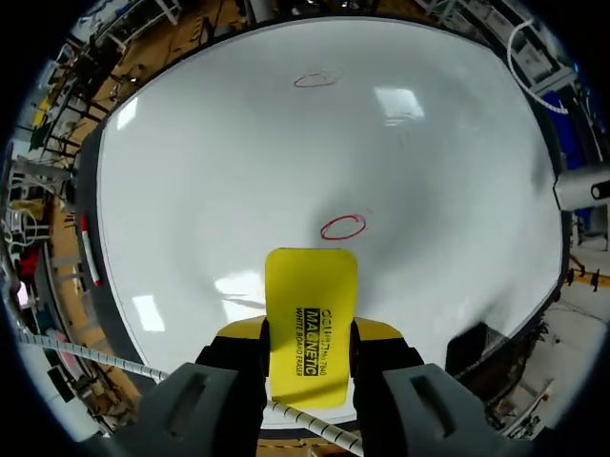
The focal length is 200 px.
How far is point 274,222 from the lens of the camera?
0.181m

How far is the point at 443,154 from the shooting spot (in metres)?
0.174

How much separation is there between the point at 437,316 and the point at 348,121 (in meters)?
0.232

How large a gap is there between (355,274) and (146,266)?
0.808ft

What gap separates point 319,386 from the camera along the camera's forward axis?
0.085m

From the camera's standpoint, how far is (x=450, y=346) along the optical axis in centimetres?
17.7

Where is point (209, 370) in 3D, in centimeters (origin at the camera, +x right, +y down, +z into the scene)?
(-3.4, 4.7, 5.0)

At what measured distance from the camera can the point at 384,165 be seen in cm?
17.7

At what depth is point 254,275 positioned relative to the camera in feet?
0.601

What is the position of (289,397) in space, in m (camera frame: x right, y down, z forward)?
(-0.012, 0.093, 0.085)

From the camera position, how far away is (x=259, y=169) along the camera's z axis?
180mm

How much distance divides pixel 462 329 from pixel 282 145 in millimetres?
304

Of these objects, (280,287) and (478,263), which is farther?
(478,263)

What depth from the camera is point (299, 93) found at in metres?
0.177

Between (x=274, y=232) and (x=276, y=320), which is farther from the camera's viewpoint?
(x=274, y=232)

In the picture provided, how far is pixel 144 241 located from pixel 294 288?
0.220 meters

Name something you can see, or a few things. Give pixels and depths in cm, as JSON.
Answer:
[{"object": "eraser", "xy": [312, 325], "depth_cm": 9.0}]
